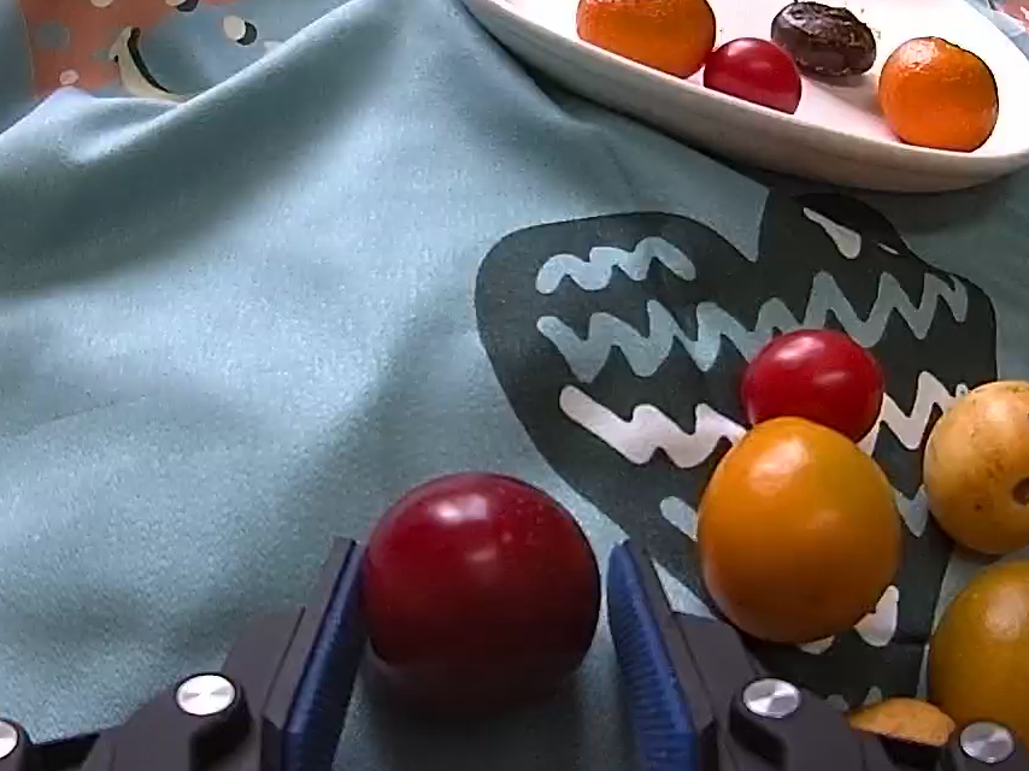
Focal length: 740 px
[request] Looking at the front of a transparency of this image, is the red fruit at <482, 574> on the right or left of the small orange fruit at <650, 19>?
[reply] Left.
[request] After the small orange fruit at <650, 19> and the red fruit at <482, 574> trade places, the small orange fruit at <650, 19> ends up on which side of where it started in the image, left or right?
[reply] Left.
